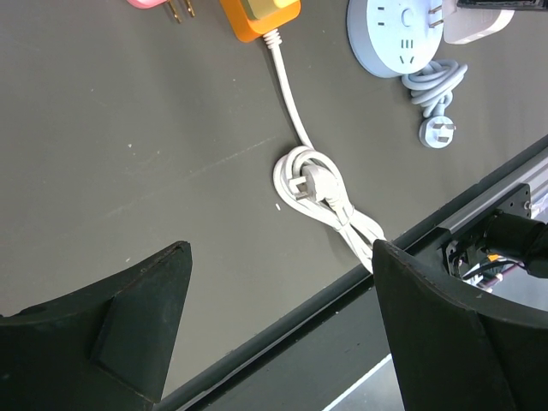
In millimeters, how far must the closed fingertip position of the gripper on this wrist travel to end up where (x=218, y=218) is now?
164

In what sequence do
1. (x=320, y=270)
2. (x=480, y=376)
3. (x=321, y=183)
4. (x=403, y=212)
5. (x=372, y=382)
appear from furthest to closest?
(x=372, y=382) > (x=403, y=212) > (x=320, y=270) > (x=321, y=183) > (x=480, y=376)

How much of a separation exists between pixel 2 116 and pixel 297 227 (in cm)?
25.2

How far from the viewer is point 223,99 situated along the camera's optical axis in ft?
0.923

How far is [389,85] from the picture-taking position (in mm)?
360

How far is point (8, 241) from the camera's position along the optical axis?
23.4 cm

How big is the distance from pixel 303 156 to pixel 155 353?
0.229 metres

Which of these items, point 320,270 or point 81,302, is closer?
point 81,302

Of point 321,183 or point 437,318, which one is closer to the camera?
point 437,318

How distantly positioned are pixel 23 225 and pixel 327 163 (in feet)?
0.811

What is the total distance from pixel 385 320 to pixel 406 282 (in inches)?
1.14

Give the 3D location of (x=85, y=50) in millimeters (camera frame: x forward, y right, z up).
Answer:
(230, -134, 108)

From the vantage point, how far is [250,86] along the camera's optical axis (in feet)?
0.952

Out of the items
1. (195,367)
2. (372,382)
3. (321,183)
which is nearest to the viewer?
(321,183)

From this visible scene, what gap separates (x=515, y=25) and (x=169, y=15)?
443mm

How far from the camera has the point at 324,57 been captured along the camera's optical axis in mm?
317

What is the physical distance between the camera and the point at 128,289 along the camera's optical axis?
9.1 centimetres

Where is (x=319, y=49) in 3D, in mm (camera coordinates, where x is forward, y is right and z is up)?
(313, 39, 147)

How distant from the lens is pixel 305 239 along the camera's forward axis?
354 millimetres

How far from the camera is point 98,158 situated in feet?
0.815

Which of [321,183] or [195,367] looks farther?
[195,367]

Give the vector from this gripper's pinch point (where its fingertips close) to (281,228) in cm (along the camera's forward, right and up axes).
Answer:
(18.8, 0.2, -0.3)

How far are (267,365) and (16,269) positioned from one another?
0.255 meters

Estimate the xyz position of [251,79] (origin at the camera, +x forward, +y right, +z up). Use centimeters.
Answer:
(28.8, -2.4, 11.0)

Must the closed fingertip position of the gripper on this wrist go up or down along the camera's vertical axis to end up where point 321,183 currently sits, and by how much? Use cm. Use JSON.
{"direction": "up", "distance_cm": 3.9}

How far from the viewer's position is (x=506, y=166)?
0.505 m

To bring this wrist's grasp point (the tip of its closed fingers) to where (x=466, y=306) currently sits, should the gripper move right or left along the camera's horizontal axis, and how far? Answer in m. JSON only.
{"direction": "right", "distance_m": 0.043}
